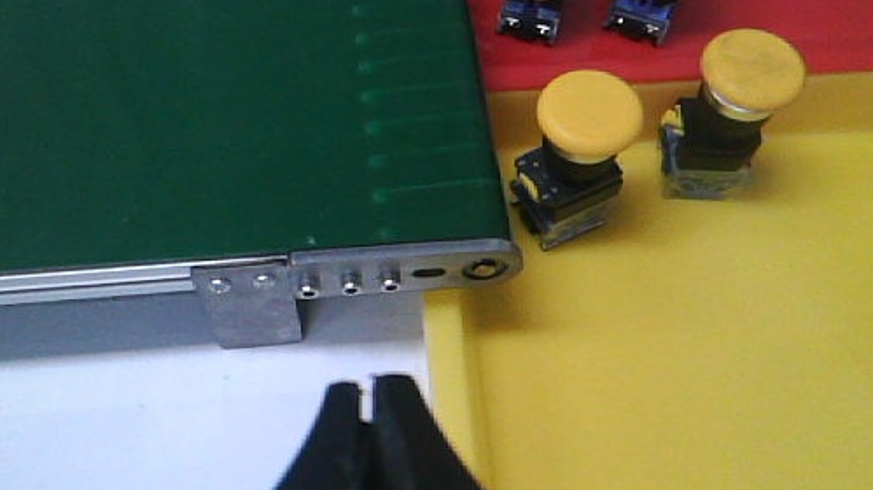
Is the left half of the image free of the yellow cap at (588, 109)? yes
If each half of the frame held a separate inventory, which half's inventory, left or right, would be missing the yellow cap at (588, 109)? left
